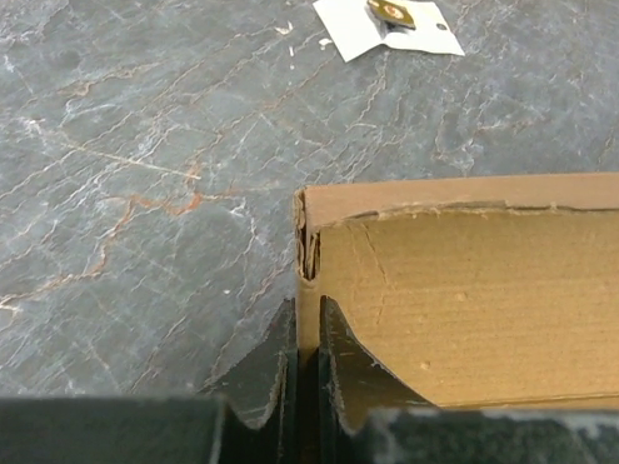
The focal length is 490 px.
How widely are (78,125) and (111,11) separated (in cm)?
8.3

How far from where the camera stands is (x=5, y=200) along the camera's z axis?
0.661 feet

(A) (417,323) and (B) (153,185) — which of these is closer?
(A) (417,323)

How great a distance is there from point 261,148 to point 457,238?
0.117 m

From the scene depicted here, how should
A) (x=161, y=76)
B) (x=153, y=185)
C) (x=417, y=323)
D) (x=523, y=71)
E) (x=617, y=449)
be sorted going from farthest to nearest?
(x=523, y=71) > (x=161, y=76) > (x=153, y=185) > (x=417, y=323) > (x=617, y=449)

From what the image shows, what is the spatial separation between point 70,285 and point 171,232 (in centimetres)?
4.4

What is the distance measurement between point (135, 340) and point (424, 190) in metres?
0.121

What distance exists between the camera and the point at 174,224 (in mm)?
209

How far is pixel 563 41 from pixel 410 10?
4.31 inches

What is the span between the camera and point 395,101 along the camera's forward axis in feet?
0.889

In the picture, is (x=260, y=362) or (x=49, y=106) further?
(x=49, y=106)

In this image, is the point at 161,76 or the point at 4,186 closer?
the point at 4,186

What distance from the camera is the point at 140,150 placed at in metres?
0.226

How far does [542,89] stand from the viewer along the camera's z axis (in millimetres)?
300

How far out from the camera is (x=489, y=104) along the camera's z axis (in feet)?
0.932

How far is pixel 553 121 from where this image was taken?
0.286 meters

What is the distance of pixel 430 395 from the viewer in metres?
0.174

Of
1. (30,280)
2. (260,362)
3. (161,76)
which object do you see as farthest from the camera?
(161,76)

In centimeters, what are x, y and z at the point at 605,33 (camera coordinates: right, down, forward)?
(21.1, -14.1, 34.7)

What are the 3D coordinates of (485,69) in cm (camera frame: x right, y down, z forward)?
(10.8, -9.9, 30.0)

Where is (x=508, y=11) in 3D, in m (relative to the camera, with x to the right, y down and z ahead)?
(0.137, -0.151, 0.338)

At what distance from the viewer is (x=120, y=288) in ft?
0.624
